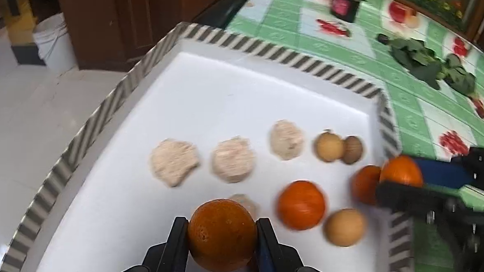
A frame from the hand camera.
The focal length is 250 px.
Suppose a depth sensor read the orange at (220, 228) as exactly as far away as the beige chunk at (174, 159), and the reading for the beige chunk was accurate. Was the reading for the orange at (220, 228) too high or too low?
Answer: too high
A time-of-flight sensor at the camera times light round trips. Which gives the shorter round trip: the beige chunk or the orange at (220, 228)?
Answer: the orange
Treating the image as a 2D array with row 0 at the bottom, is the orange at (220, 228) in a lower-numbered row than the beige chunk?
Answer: yes
